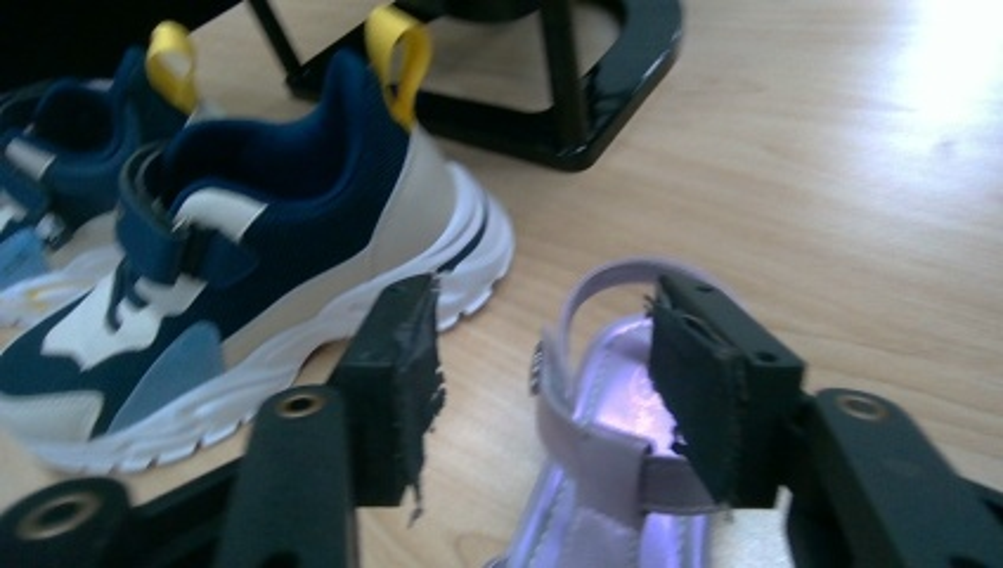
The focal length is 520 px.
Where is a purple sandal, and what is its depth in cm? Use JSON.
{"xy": [620, 505], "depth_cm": 10.2}
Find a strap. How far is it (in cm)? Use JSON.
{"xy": [396, 29], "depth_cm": 17.1}
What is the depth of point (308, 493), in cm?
5.3
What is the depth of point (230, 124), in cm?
20.1
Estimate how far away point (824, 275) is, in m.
0.205
